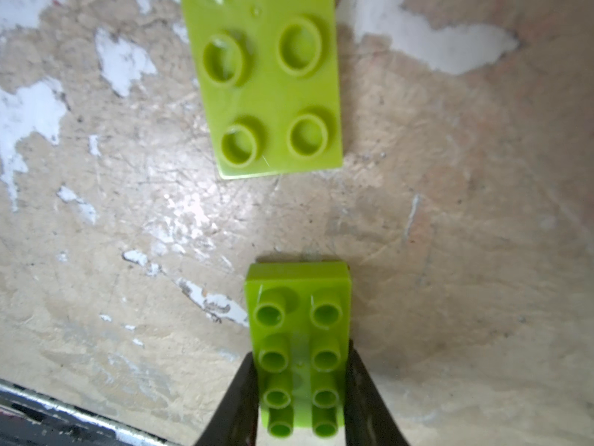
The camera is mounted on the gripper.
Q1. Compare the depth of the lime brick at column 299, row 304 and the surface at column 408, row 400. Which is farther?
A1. the surface at column 408, row 400

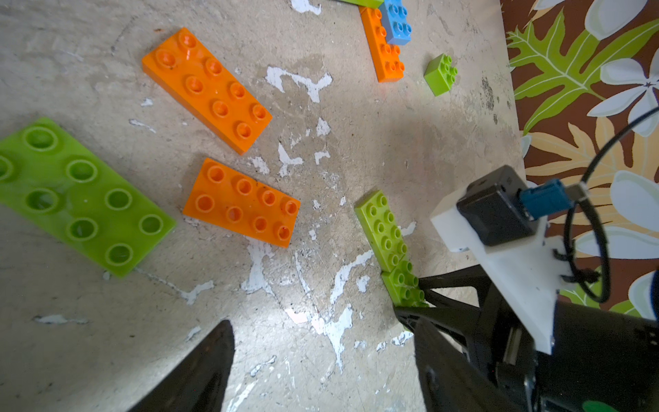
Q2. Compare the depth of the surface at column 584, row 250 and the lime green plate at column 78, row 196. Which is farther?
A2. the surface at column 584, row 250

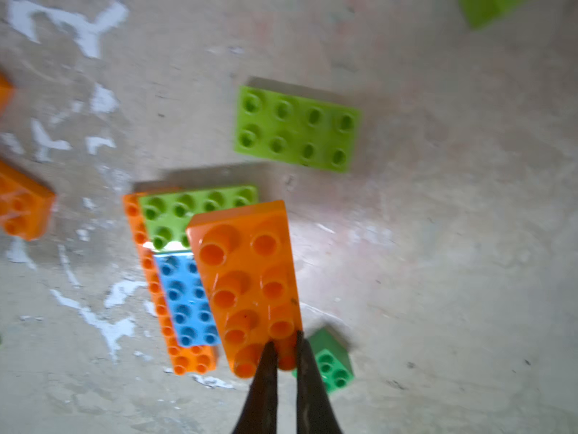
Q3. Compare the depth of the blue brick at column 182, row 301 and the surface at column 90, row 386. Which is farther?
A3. the surface at column 90, row 386

